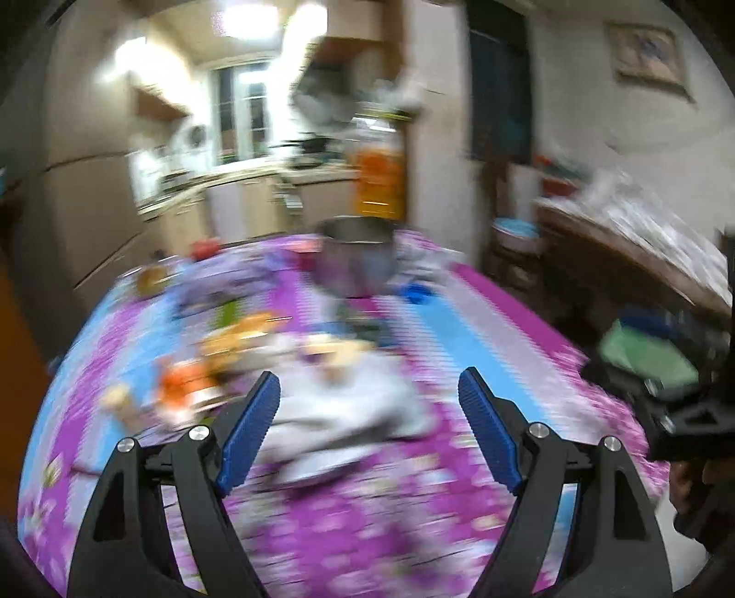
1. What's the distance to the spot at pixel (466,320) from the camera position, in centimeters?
Approximately 36.4 centimeters
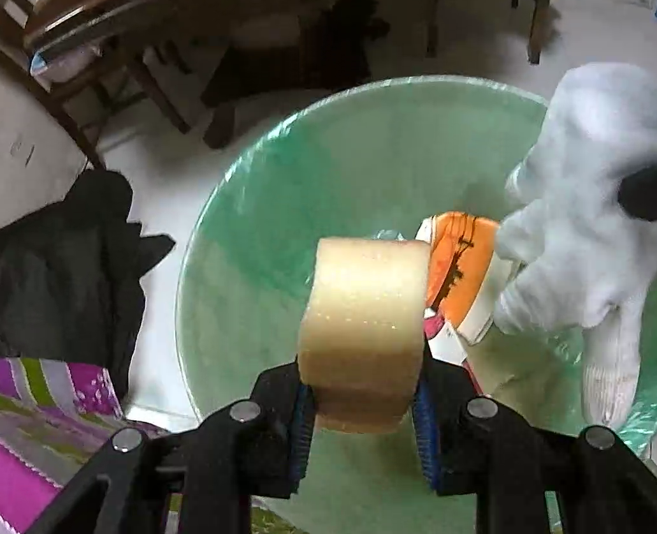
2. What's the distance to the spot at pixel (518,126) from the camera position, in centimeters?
Approximately 20.3 centimeters
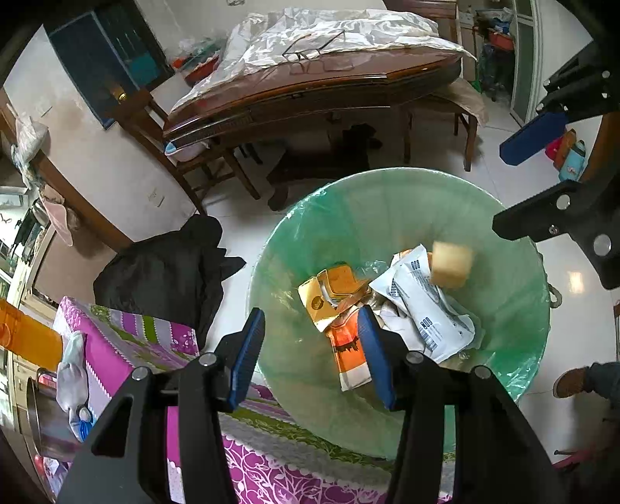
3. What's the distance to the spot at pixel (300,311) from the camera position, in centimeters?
Approximately 24.4 centimeters
